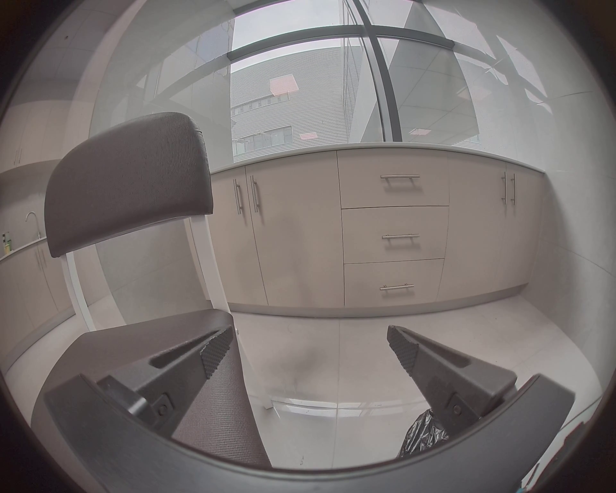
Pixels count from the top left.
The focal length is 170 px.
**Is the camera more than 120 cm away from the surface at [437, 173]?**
no

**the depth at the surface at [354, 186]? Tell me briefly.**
The camera is separated from the surface at [354, 186] by 58.3 cm.

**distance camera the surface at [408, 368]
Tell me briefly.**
The range from the camera to the surface at [408, 368] is 6.6 cm.

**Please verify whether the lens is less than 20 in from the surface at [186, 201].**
yes

